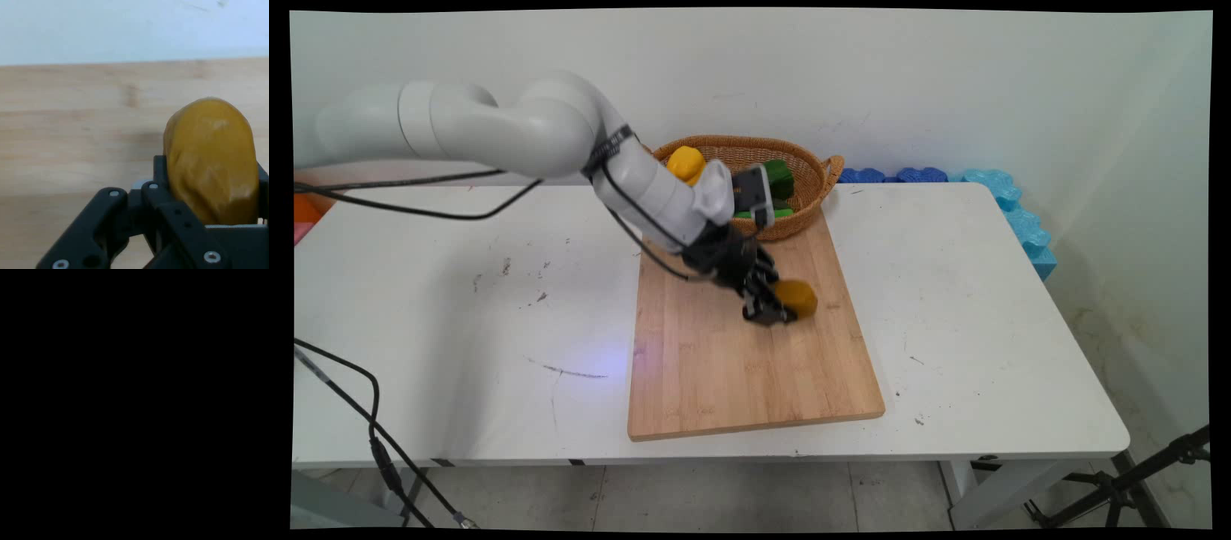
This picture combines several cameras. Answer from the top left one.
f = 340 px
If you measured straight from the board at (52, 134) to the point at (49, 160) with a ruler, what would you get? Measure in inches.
0.9 inches
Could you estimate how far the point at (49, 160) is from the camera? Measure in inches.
11.2 inches
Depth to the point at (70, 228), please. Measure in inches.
4.6 inches
